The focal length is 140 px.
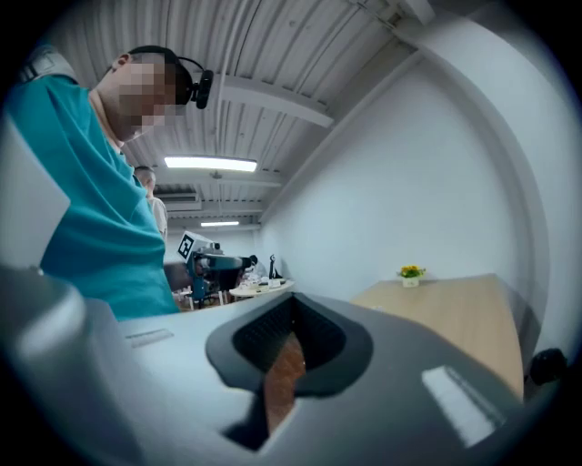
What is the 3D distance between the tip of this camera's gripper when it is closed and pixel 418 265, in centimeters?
128.3

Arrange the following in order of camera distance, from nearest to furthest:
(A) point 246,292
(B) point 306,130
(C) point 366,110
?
(C) point 366,110 → (A) point 246,292 → (B) point 306,130

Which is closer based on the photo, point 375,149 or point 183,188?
point 375,149

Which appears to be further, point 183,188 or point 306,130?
point 183,188

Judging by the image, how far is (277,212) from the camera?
3328mm

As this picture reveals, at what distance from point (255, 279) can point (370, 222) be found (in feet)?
4.97

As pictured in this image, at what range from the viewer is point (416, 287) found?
75.4 centimetres

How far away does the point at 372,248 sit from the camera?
125.5 cm

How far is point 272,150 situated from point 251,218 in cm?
320.1

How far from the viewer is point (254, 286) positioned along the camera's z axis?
165.5 cm

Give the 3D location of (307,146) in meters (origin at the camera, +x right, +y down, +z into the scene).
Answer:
(0.216, -1.250, 1.878)

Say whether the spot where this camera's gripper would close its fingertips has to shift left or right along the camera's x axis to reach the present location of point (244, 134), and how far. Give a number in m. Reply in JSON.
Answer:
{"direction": "left", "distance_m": 0.707}

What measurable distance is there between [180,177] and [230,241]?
9.933ft

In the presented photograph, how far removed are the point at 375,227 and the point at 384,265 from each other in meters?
0.37

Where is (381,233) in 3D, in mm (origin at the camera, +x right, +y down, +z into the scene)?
(827, 31, 1165)

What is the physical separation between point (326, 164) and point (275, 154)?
1.00 meters

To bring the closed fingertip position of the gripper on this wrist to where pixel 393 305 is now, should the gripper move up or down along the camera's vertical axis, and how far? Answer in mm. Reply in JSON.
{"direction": "down", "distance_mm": 385}

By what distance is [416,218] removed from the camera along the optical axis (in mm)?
875

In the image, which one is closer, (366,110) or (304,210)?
(366,110)

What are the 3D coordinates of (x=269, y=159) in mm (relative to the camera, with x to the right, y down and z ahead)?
(-439, -1301, 2357)

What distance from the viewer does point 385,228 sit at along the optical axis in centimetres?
112.8

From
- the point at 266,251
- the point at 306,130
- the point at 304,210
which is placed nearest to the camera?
the point at 306,130

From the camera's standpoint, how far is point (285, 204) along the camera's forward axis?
291.4 centimetres

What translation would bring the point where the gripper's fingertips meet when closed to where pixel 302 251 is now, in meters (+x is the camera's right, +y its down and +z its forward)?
(0.168, 0.334, 2.346)

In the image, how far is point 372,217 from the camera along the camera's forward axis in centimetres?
124.2

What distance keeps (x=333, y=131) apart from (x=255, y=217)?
4.10 m

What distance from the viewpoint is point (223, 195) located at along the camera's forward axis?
3.38 metres
